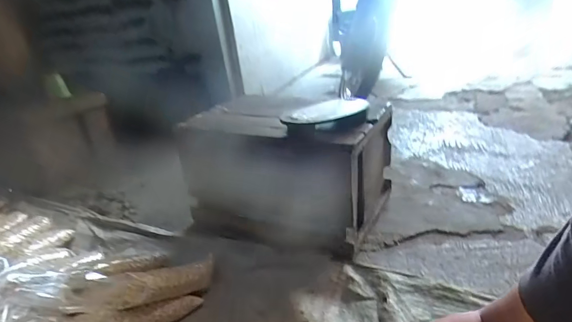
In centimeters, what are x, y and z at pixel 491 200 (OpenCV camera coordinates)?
(61.5, 11.9, 108.8)

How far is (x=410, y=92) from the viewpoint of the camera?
2.097m

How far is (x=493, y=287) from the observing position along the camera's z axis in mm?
782

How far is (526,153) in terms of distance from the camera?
1381mm

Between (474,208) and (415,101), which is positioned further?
(415,101)

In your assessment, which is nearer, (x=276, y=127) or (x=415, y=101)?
(x=276, y=127)

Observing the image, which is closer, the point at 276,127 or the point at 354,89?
the point at 276,127

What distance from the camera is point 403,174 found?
1.274 m

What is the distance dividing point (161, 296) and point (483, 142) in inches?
52.39

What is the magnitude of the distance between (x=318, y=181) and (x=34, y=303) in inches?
24.27

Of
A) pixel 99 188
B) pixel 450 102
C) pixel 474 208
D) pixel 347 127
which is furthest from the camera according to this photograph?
pixel 450 102

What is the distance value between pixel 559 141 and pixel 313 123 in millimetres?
1180

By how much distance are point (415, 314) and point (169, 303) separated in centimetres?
50.7

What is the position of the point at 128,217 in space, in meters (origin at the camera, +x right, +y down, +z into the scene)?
(-0.535, 0.192, 1.246)

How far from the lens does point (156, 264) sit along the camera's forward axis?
0.876 m

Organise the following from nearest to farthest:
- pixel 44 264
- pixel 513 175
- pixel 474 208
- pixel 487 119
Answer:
pixel 44 264
pixel 474 208
pixel 513 175
pixel 487 119

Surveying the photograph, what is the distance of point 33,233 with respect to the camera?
3.448 ft

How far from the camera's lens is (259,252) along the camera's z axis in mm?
928

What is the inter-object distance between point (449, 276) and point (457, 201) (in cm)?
34.0

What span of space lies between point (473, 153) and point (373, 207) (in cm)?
60.3

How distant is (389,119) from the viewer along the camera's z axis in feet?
3.332

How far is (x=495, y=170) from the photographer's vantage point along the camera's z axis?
127.7cm

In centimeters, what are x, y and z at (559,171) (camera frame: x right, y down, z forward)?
(91.2, 3.7, 121.0)
